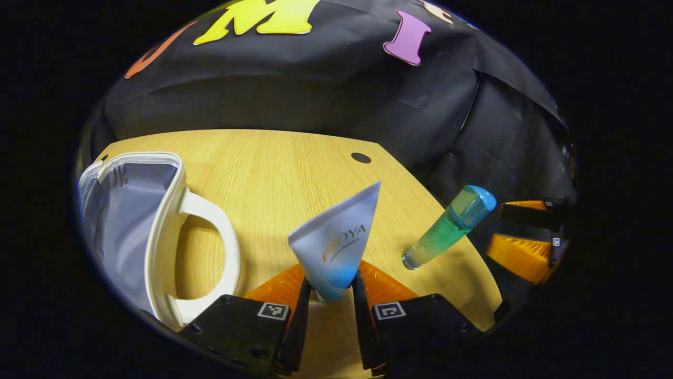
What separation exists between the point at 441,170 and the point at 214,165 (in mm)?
835

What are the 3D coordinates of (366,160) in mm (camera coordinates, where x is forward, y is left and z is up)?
(437, -82, 98)

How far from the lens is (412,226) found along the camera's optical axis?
0.272 metres

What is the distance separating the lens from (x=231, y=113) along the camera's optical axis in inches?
14.00

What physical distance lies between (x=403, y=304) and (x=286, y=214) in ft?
0.606

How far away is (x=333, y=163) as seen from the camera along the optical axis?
1.197ft

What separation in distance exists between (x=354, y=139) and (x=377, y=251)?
45.7cm

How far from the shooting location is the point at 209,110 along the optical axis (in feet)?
1.049

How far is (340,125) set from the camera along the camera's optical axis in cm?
49.9

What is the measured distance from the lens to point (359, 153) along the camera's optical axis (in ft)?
1.521

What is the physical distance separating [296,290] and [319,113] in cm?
49.1

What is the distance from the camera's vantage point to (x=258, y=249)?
16.3cm

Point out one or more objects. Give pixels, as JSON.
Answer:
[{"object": "case", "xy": [131, 232]}]

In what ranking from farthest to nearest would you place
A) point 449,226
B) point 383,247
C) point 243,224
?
point 383,247
point 243,224
point 449,226

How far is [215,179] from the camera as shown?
0.224 metres

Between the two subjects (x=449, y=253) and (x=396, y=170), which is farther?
(x=396, y=170)

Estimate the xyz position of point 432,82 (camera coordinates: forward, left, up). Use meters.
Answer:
(0.410, -0.357, 0.456)
